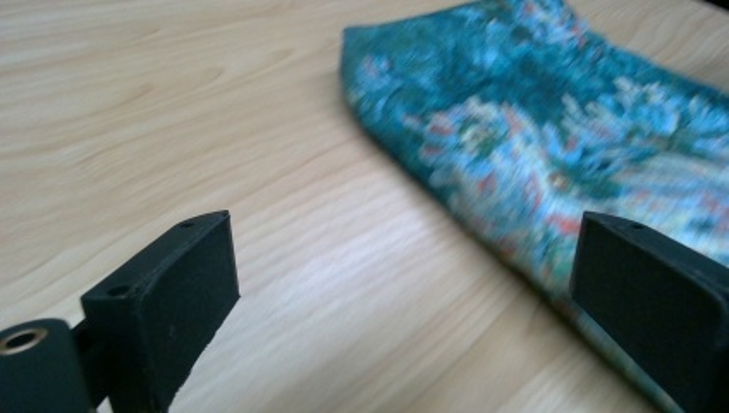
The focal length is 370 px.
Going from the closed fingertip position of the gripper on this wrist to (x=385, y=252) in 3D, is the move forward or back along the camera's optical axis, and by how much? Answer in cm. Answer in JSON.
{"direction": "forward", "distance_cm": 5.0}

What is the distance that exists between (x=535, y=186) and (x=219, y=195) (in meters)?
0.139

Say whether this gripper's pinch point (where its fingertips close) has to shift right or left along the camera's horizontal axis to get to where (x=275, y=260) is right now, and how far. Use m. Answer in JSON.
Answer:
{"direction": "left", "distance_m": 0.046}

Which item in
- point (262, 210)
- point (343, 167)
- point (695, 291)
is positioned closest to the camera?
point (695, 291)

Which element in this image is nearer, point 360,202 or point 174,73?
point 360,202

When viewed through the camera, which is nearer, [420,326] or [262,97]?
[420,326]

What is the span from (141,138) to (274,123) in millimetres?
67

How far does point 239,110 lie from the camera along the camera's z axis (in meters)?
0.211

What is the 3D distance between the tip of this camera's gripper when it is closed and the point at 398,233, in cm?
5.8

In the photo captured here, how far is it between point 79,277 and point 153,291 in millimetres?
106

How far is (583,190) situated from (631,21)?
12.28 inches

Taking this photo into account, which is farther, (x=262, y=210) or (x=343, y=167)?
(x=343, y=167)

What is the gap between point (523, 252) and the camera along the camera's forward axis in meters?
0.150

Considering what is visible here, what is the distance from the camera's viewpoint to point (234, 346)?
0.131 meters

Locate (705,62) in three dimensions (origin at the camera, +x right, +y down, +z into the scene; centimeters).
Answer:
(29.3, -12.4, 32.0)

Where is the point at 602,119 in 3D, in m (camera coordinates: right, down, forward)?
(0.143, -0.053, 0.223)

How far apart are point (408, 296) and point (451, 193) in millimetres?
53

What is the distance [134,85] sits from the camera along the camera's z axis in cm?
21.4

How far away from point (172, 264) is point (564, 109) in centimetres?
23.0

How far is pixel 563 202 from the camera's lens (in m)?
0.151

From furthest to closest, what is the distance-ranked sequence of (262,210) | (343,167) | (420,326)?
(343,167) > (262,210) > (420,326)

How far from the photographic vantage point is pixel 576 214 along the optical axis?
14.7 centimetres

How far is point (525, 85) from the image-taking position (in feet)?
0.748

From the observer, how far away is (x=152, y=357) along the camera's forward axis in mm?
62

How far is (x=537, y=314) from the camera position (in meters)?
0.153

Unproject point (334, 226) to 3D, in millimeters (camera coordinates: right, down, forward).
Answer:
(-14, 9, 169)

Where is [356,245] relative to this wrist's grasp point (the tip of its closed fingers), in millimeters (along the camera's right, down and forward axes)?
(-13, 9, 51)
